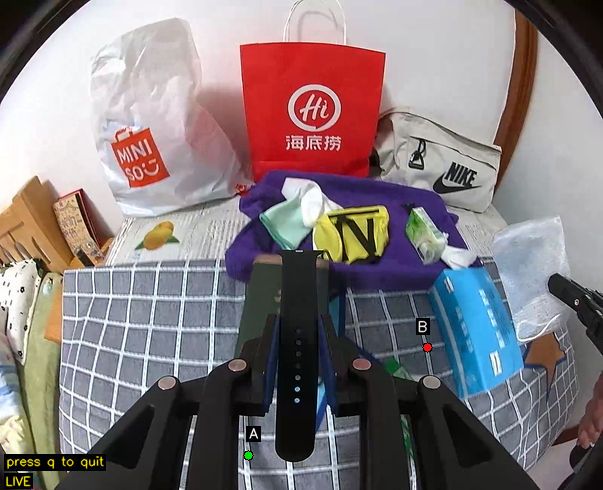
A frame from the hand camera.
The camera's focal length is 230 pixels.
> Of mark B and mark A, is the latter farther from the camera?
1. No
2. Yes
1
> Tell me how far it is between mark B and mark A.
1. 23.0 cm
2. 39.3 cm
1
